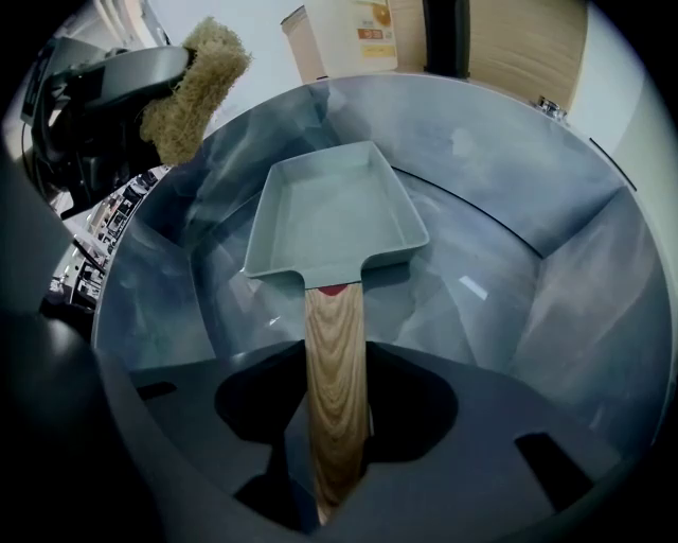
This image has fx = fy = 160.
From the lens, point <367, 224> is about 17.6 centimeters away.
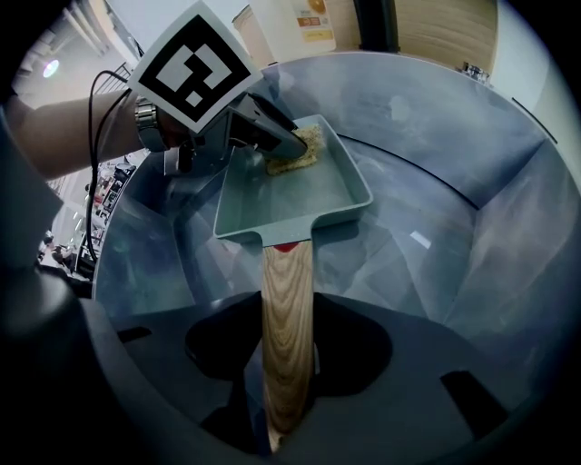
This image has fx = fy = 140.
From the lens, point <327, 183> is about 16.8 centimeters away.
